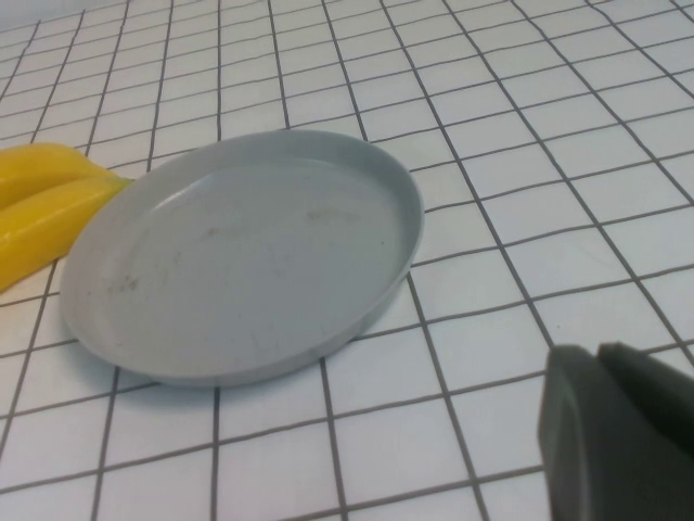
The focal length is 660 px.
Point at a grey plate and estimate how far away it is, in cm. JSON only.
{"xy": [244, 255], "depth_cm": 35.8}
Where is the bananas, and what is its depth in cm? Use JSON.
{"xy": [43, 207], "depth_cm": 37.5}
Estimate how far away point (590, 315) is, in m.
0.291
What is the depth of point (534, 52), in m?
0.472
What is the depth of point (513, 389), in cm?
27.0
